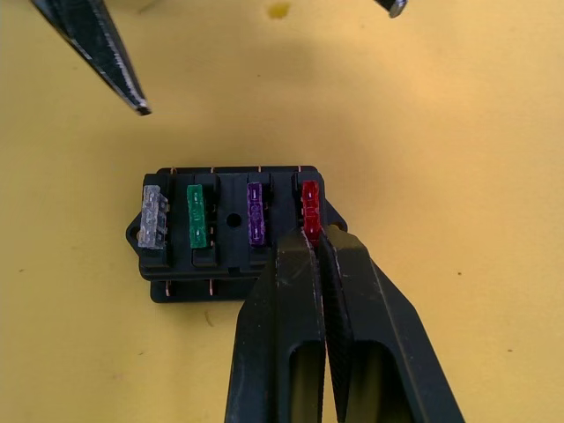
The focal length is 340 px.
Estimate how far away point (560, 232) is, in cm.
14.2
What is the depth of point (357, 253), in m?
0.078
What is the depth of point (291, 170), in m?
0.131
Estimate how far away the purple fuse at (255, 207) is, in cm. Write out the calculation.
True span ≈ 2.3 cm
Edge pixels: (254, 182), (257, 246)
Span in pixels = √((257 - 254)² + (246 - 182)²) = 64 px
Depth = focal length × true span / span in pixels = 340 × 2.3 / 64 = 12.2 cm
